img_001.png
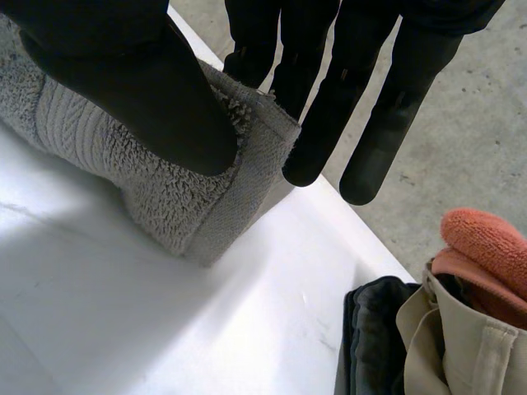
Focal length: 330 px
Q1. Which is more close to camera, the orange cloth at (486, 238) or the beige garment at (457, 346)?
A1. beige garment

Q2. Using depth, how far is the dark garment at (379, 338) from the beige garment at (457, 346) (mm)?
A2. 92

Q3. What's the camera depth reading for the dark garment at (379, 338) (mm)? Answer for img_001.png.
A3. 262

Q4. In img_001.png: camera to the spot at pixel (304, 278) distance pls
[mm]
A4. 295

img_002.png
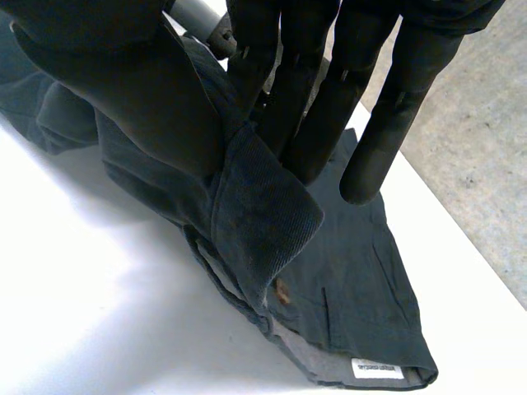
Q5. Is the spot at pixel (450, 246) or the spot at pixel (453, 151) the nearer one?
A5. spot at pixel (450, 246)

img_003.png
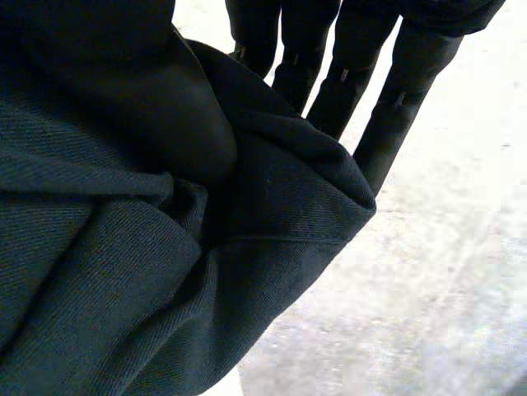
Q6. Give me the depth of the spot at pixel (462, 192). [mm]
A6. 613

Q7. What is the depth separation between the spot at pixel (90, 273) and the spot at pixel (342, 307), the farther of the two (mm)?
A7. 549

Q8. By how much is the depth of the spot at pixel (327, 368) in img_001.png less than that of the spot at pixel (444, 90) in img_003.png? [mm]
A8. 316

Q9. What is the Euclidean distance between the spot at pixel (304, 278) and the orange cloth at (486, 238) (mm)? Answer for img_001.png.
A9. 145

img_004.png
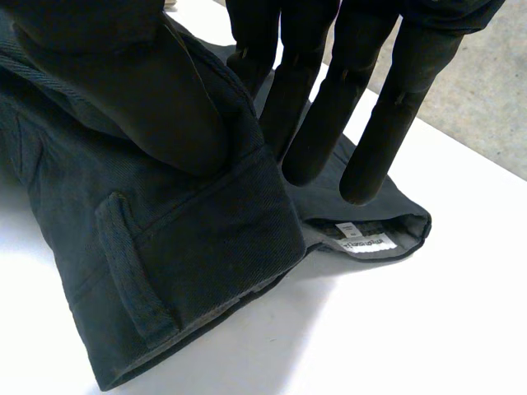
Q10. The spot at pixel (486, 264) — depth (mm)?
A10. 313

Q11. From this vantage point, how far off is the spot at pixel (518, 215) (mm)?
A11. 442

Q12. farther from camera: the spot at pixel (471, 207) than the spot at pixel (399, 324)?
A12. yes

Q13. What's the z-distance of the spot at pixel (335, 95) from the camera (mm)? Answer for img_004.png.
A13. 133

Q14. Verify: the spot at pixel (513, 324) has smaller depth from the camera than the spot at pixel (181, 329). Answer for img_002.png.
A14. no

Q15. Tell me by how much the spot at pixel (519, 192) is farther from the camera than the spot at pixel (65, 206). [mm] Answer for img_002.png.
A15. 385

